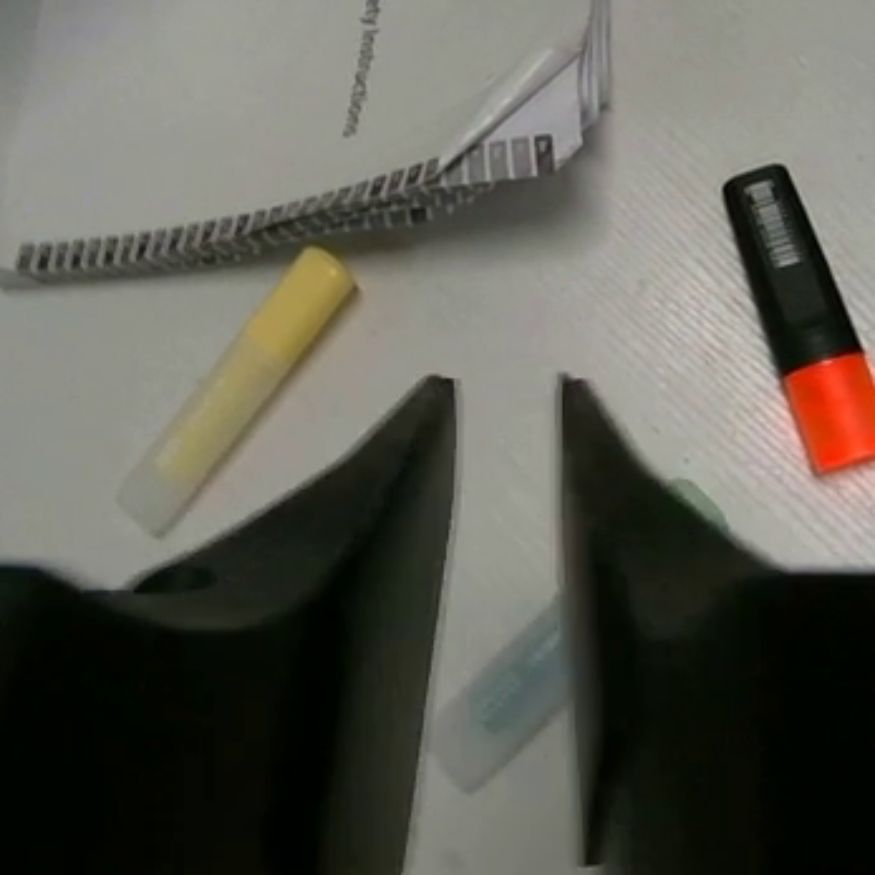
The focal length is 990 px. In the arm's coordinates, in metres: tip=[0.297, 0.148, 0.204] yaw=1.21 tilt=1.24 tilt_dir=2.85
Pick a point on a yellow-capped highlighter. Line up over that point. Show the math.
Yellow-capped highlighter: at (313, 288)
Spot straight below the gripper: (643, 537)
Gap right in the picture ≈ -0.116 m
Gap up in the picture ≈ 0.089 m
Picture right, in the arm's axes = (cos(yaw), sin(yaw)) = (cos(1.21), sin(1.21)) = (0.353, 0.936)
Picture up, in the arm's axes = (-sin(yaw), cos(yaw)) = (-0.936, 0.353)
Move = gap right * picture right + gap up * picture up = -0.116 * (0.353, 0.936) + 0.089 * (-0.936, 0.353) = (-0.124, -0.077) m
Goal = tip + move = (0.297, 0.148) + (-0.124, -0.077) = (0.173, 0.071) m
Distance to move = sqrt((-0.124)^2 + (-0.077)^2) = 0.146 m
Lined up already (within 0.02 m)? 0.146 >= 0.02, so no
